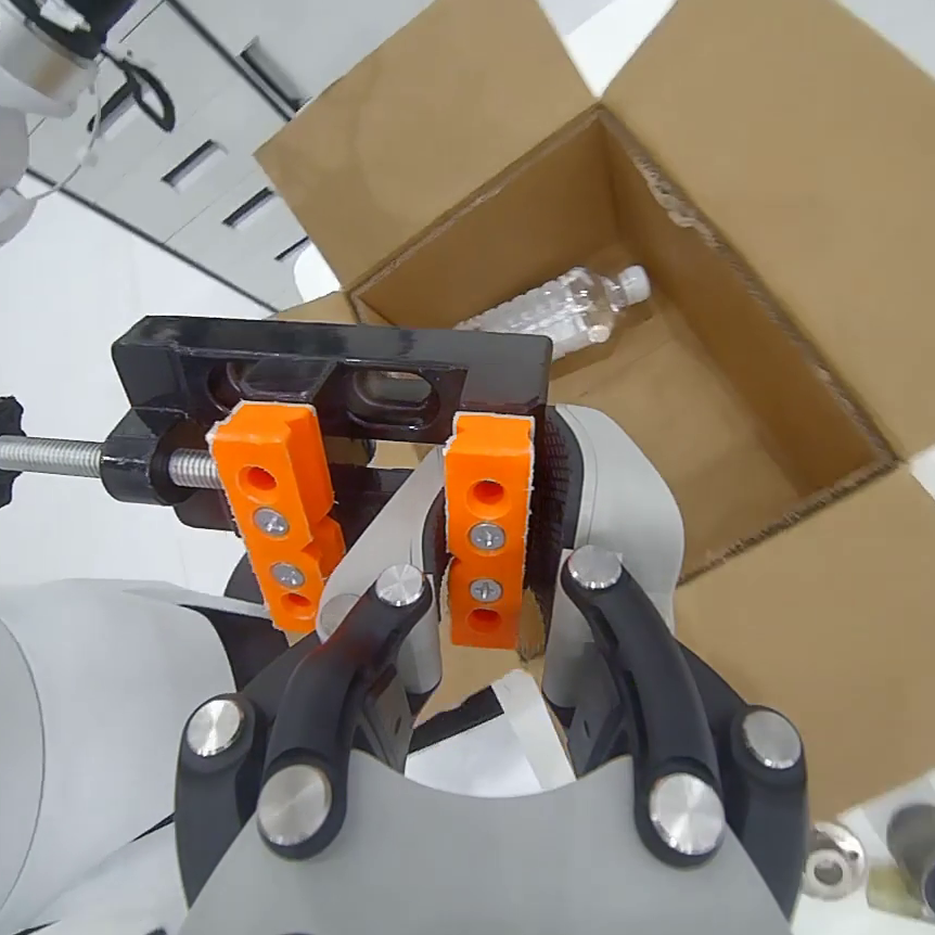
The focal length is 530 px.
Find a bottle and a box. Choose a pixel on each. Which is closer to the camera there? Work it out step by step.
Bottle: at (559, 309), depth ~ 45.8 cm
Box: at (840, 171), depth ~ 26.8 cm
Compare the depths: 26.8 < 45.8
Answer: box
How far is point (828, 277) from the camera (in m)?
0.27
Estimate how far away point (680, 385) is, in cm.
45.9
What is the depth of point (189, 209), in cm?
89.3
